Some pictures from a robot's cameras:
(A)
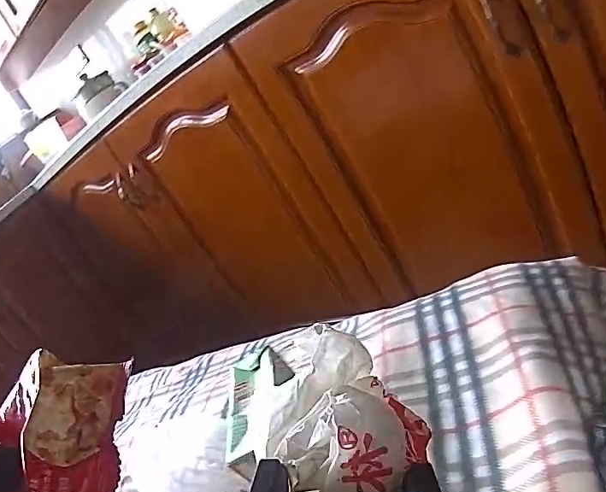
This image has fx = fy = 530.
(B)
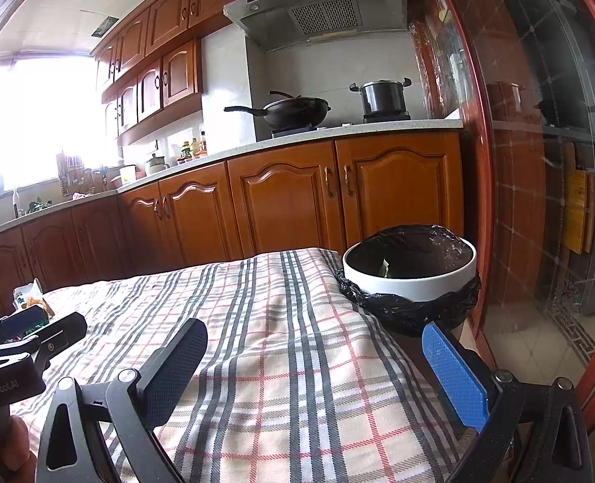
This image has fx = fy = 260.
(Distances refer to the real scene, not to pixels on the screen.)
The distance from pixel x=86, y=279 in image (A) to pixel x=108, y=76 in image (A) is 0.7 m.
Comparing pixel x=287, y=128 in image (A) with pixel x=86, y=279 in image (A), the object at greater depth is pixel x=86, y=279 in image (A).
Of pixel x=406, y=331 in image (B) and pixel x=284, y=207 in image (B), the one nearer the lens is pixel x=406, y=331 in image (B).
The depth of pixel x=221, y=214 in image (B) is 1.1 m.
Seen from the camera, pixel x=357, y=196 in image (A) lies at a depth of 0.9 m.
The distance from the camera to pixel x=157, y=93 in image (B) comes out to 1.3 m.
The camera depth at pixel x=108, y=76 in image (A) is 1.6 m.
